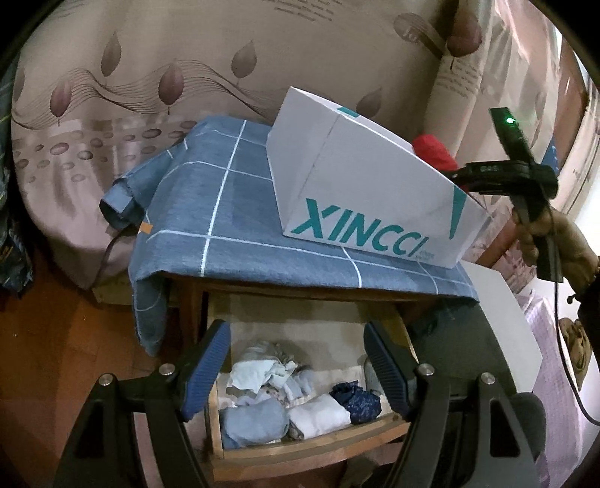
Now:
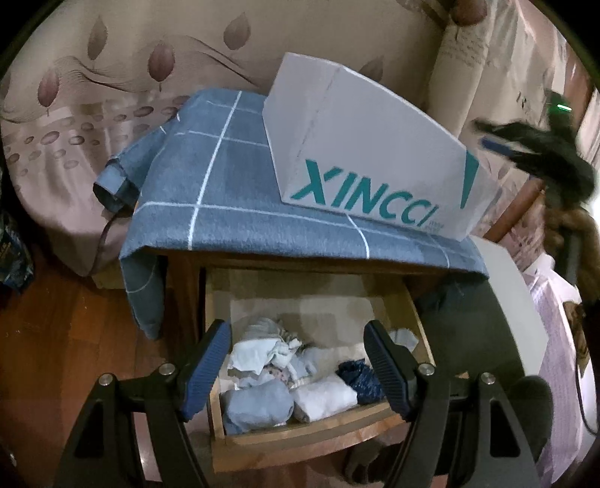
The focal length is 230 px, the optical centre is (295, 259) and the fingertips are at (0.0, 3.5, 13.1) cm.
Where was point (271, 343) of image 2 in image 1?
[268, 365]
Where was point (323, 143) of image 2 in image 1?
[323, 184]
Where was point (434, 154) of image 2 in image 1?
[424, 190]
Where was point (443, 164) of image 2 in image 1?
[433, 199]
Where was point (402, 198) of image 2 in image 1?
[393, 231]
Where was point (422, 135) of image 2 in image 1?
[413, 175]
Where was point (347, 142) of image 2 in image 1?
[344, 183]
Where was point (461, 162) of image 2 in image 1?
[449, 196]
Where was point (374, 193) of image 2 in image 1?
[367, 228]
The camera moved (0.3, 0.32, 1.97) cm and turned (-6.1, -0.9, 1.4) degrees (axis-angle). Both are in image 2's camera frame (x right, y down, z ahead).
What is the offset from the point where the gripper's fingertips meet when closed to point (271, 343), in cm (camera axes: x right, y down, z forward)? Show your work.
Same point in image 1: (268, 365)
Lens distortion: small
Corrected for the turn = (268, 365) rotated by (6.1, 0.9, -1.4) degrees = (275, 337)
Shift in y = 337 - 343 = -6 px, too small to triangulate
Estimated depth ≈ 28.3 cm
Right of the camera ≈ -3.2 cm
Down from the camera ≈ 11.0 cm
Offset = (right, down, depth) - fingertips = (-3.2, 11.0, 28.3) - (0.0, 3.5, 13.1) = (-3.2, 7.5, 15.2) cm
Would closing now pinch that exact spot? no
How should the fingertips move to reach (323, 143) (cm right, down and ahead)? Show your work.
Same point in image 1: (323, 184)
Lens distortion: too large to triangulate
Estimated depth ≈ 14.3 cm
Right of the camera ≈ 1.9 cm
Down from the camera ≈ -7.9 cm
Offset = (right, down, depth) - fingertips = (1.9, -7.9, 14.3) - (0.0, 3.5, 13.1) = (1.9, -11.4, 1.2) cm
Would closing now pinch that exact spot? no
